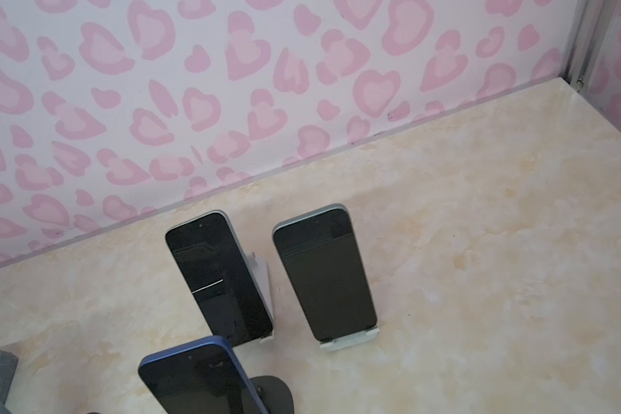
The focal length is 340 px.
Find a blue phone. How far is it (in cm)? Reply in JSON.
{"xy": [194, 377], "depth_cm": 26.0}
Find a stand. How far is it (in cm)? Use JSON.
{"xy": [358, 337], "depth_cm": 37.6}
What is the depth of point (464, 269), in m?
0.395
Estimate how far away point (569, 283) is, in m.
0.354
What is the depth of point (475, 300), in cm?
37.2
